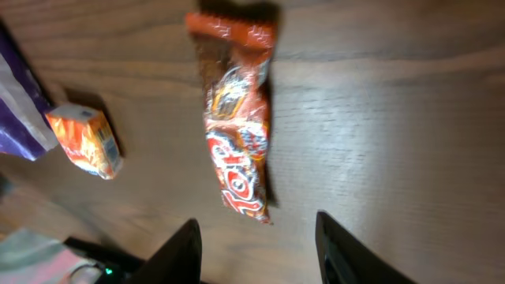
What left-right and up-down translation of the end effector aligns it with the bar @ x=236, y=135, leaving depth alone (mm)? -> 10 mm left, 3 mm up.
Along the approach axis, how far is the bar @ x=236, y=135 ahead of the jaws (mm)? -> 86 mm.
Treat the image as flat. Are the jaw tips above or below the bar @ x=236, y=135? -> Below.
